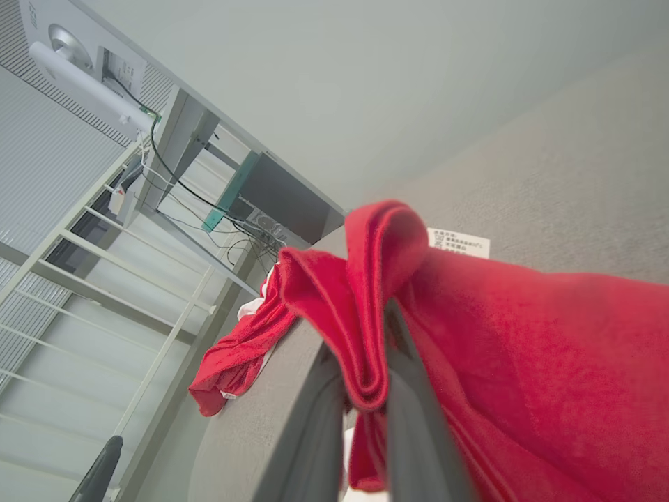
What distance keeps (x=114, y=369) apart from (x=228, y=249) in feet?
3.15

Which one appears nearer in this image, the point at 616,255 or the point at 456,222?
the point at 616,255

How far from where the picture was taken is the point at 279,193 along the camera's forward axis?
186.3 centimetres

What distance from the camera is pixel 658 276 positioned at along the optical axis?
155mm

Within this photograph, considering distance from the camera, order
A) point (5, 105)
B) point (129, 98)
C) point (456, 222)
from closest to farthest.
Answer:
point (456, 222)
point (129, 98)
point (5, 105)

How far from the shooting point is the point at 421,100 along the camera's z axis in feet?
2.28

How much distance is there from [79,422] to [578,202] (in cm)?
256.0

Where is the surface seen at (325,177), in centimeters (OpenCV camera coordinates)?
(-2.4, -20.0, 96.7)

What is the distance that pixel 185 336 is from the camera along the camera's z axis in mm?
2266

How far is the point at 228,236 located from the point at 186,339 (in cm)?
72.8

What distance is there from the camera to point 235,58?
76.5 cm

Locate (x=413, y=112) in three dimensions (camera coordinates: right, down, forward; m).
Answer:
(0.164, -0.285, 0.722)

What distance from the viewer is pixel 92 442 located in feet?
6.38

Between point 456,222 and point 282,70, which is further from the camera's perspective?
point 282,70

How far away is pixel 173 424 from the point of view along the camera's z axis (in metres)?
2.07

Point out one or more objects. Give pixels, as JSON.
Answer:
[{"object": "red cloth", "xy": [613, 363]}, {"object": "white label", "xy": [459, 243]}]

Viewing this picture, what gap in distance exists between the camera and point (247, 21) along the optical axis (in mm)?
689

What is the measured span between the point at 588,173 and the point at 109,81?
134.5 centimetres
